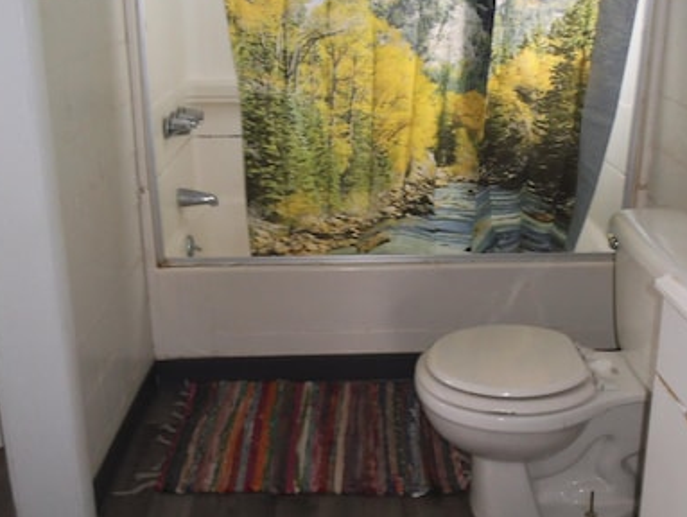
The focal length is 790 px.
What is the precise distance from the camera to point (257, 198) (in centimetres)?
245

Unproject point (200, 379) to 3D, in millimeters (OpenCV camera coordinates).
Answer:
(-469, 394, 2663)

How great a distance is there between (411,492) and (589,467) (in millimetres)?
460

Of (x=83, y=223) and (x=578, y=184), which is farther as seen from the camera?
(x=578, y=184)

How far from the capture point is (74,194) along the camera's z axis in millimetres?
1880

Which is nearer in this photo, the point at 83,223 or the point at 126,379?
the point at 83,223

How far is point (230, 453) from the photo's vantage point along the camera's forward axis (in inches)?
90.1

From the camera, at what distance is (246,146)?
7.86ft

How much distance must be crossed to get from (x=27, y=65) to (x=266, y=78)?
82cm

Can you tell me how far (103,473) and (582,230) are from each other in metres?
1.57

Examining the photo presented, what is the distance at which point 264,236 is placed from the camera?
8.21ft

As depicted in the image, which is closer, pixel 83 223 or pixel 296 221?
pixel 83 223

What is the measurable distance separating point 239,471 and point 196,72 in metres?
1.19

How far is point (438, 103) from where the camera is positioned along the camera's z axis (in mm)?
2333

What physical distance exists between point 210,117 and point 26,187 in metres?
0.91

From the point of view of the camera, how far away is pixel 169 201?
2.50 m

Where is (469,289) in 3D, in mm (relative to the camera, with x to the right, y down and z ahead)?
(405, 99, 2551)

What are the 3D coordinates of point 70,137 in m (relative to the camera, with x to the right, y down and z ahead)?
(-0.63, -0.28, 1.84)

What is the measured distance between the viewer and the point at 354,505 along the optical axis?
209cm

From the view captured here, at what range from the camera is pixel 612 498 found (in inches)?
79.3

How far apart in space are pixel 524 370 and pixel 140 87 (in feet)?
4.47
